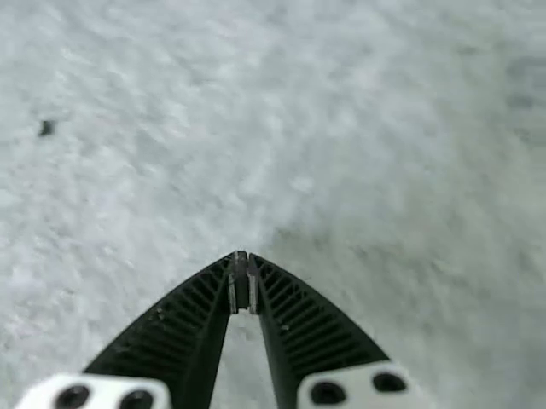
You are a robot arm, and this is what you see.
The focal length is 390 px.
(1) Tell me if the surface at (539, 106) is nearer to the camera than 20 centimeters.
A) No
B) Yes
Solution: B
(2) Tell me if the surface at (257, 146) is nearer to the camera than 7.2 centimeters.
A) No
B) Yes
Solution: A
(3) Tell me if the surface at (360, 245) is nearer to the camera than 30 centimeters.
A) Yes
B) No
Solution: A
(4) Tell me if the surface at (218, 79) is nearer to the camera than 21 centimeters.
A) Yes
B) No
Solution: A
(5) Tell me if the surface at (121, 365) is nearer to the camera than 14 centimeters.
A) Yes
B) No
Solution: A
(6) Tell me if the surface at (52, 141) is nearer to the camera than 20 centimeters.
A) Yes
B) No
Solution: A
